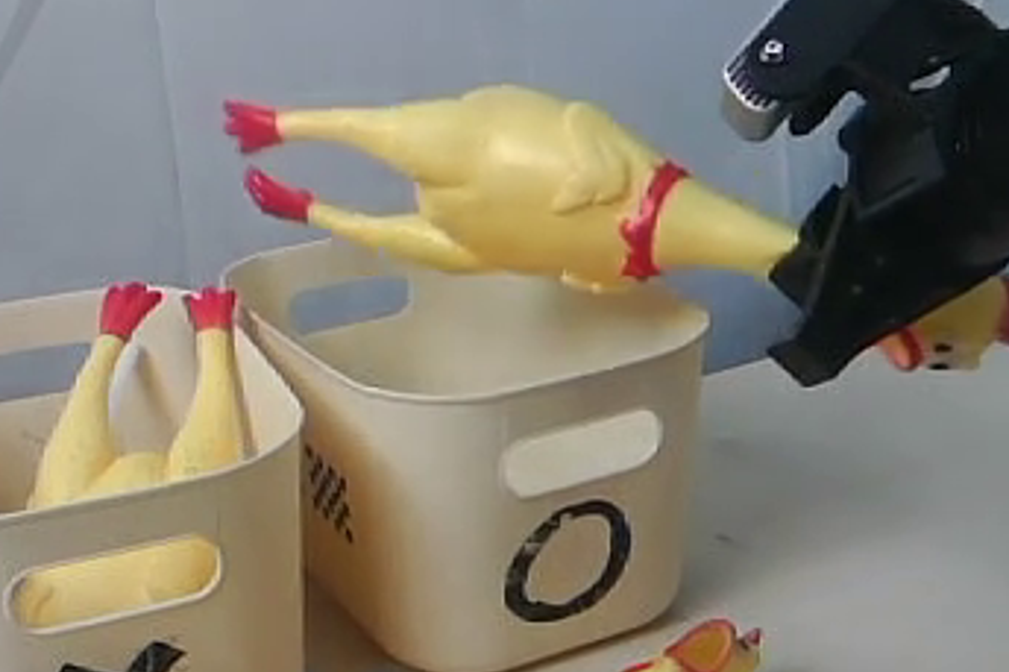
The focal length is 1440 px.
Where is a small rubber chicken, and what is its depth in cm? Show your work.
Location: (538, 186)
Edge pixels: (497, 272), (523, 89)
Size in pixels = √((523 - 497)² + (272 - 89)²) = 185 px
True size ≈ 7.3 cm
Distance = focal length · true size / size in pixels = 1440 · 7.3 / 185 = 56.8 cm
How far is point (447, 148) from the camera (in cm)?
56.9
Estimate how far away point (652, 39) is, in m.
1.000
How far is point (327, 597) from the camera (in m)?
0.717
